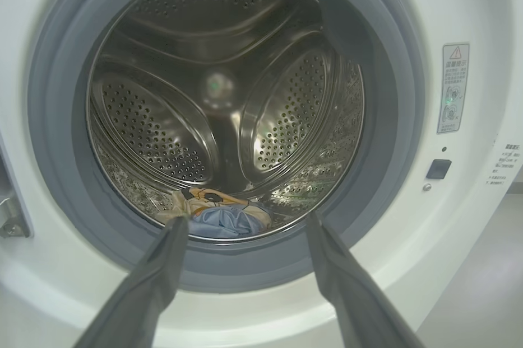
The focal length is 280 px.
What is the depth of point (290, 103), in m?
0.52
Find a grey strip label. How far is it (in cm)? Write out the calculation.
Position in the image: (454, 88)
Edge pixels: (450, 132), (456, 43)
Apparent span = √((456 − 450)² + (132 − 43)²) = 89 px
Physical span ≈ 7.8 cm
Distance = focal length × physical span ÷ apparent span = 280 × 7.8 ÷ 89 = 24.5 cm
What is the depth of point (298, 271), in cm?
32.1
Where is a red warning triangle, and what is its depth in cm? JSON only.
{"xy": [456, 53], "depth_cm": 21.7}
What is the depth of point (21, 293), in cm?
24.1
